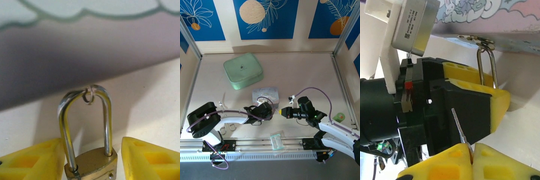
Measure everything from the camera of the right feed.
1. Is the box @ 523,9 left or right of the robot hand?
right
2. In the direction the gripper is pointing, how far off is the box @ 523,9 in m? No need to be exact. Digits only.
0.05
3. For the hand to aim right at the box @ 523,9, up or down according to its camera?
up
